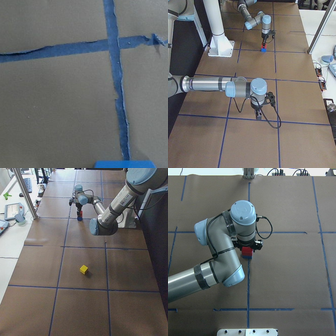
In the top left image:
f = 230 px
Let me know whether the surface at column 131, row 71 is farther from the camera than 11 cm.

yes

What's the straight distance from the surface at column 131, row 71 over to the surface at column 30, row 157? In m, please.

Straight line: 0.115 m.

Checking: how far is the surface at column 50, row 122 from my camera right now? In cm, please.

Somewhere near 20.7 cm.

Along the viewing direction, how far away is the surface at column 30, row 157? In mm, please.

Depth: 208 mm.

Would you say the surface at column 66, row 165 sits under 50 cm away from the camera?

yes

